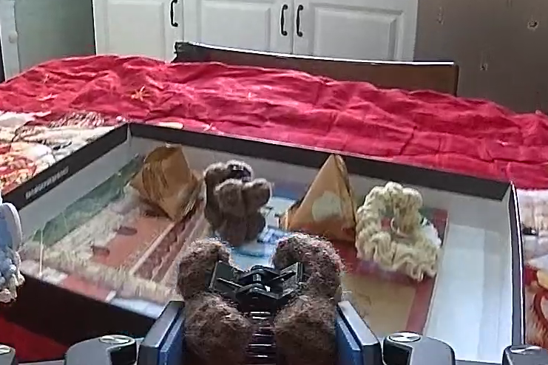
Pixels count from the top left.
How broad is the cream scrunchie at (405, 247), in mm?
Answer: 57 millimeters.
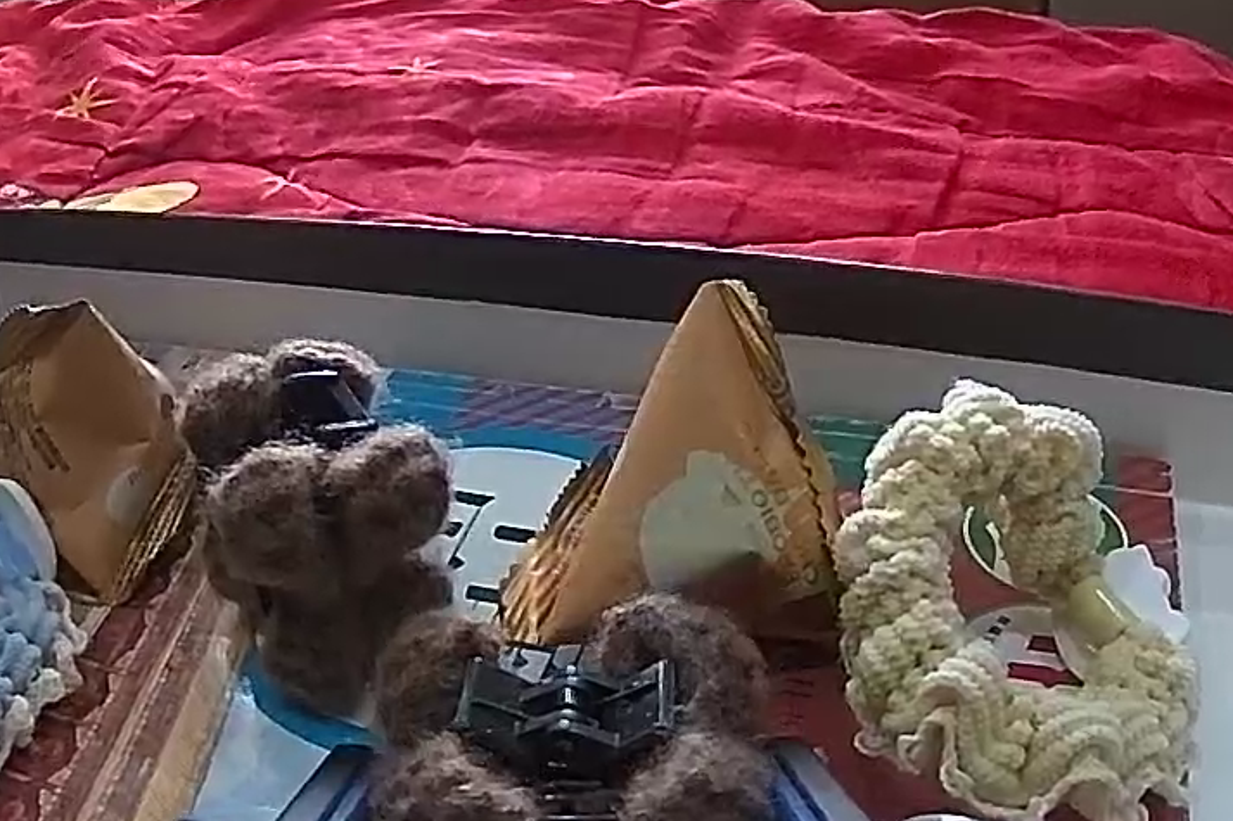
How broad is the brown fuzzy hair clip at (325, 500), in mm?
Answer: 36 millimeters.
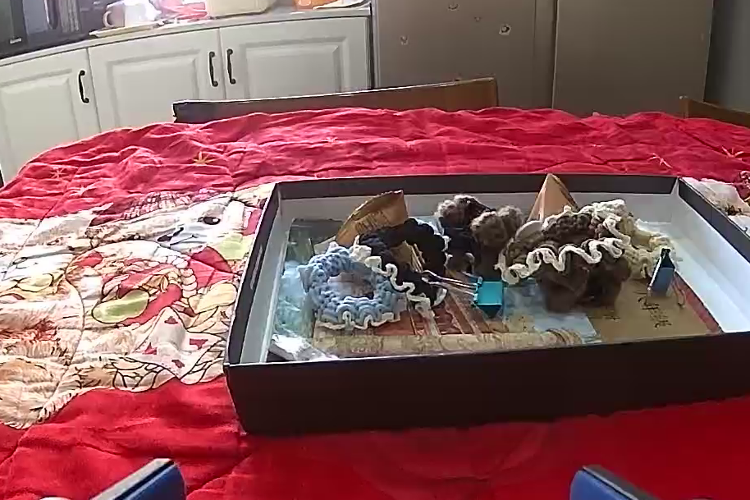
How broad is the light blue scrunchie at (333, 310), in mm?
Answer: 47 millimeters.
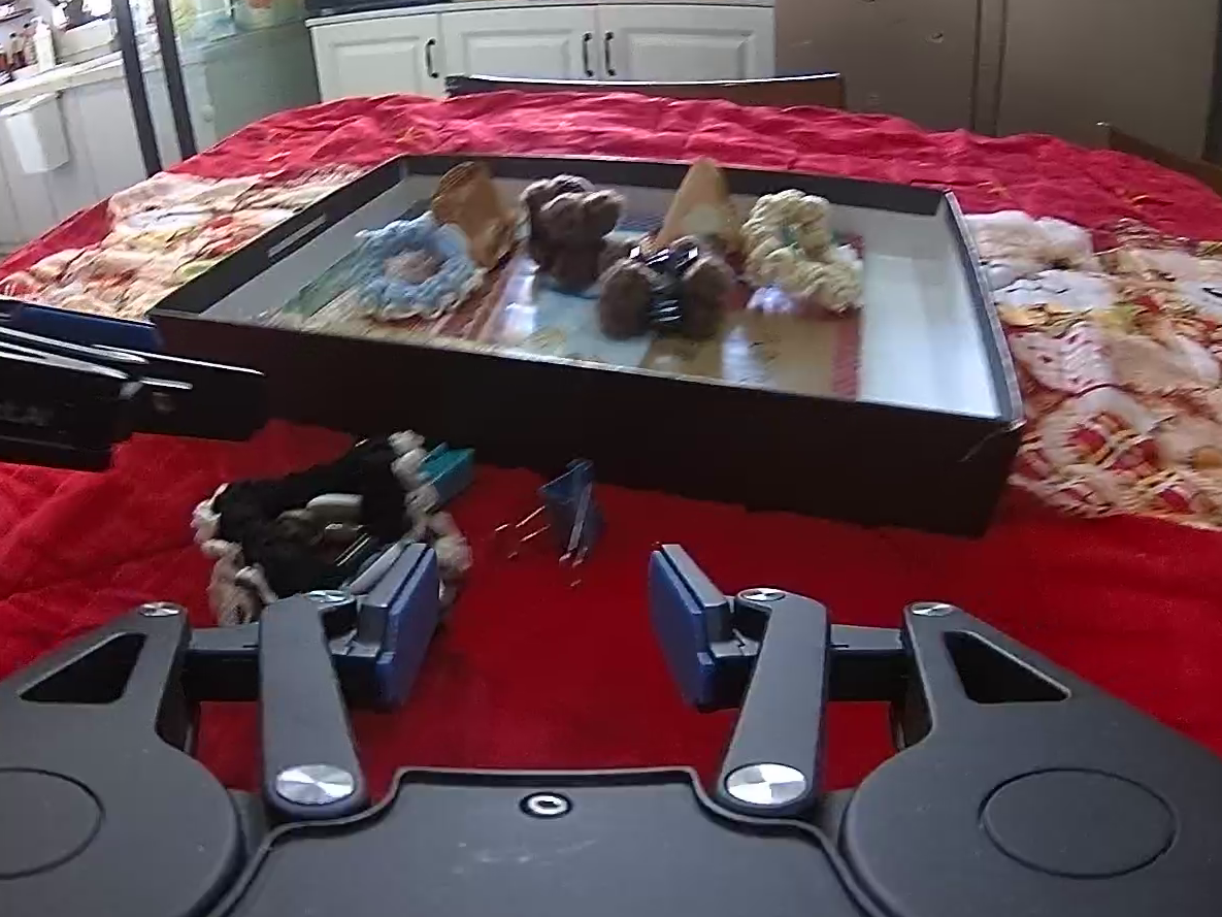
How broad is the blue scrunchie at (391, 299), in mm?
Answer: 53 millimeters.
